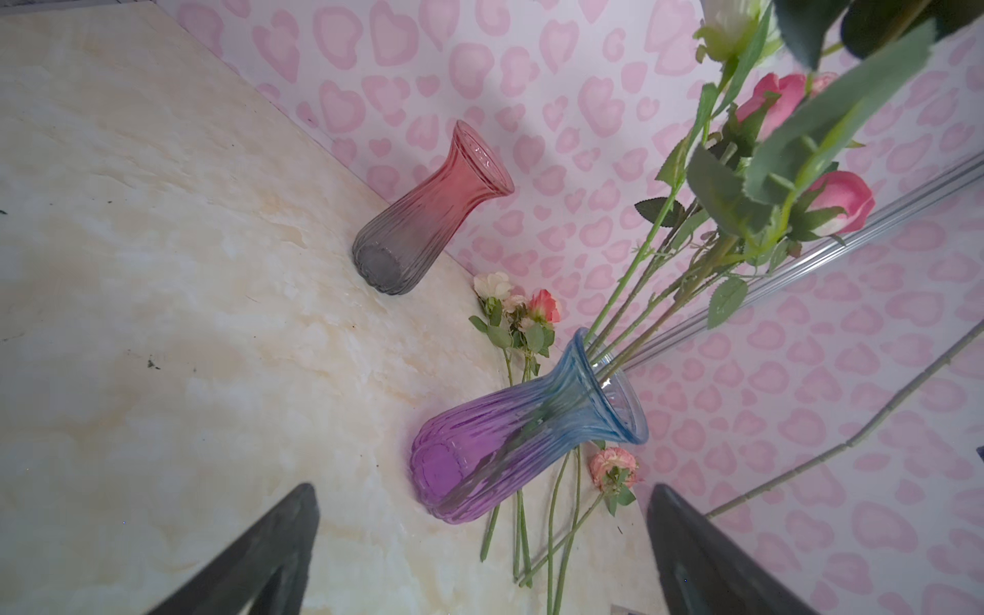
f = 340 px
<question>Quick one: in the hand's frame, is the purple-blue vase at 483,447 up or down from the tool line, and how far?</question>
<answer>6.5in down.</answer>
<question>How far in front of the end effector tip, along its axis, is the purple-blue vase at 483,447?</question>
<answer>Roughly 6.7in.</answer>
